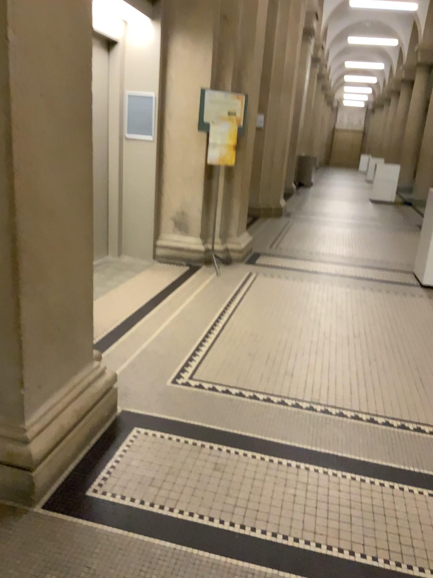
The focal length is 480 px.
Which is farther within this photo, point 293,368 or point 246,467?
point 293,368

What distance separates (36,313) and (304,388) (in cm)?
165

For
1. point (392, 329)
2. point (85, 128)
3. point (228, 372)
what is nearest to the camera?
point (85, 128)

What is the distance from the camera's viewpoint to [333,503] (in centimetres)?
195

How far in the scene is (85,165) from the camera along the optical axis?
202 cm

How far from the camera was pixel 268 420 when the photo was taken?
2.50 metres

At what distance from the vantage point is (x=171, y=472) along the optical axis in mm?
2057

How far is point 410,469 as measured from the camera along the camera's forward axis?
2178 mm

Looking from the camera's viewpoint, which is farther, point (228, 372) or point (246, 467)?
point (228, 372)

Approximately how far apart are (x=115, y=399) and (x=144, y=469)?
20.8 inches

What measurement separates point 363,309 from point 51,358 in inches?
119

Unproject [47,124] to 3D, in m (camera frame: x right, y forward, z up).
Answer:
(-0.61, 1.71, 0.58)

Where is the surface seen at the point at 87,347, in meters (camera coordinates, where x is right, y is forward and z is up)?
(-0.62, 2.30, -0.29)

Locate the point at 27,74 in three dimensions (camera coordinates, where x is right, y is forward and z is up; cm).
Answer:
(-62, 156, 69)

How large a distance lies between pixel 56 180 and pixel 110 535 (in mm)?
1307

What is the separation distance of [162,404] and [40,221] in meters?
1.23

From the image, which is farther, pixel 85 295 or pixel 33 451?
pixel 85 295

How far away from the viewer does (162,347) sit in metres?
3.23

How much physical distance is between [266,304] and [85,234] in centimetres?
236

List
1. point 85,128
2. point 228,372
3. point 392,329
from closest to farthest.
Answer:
1. point 85,128
2. point 228,372
3. point 392,329

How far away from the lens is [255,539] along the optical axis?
1.73 m

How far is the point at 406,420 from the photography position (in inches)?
101

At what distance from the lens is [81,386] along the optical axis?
218 cm
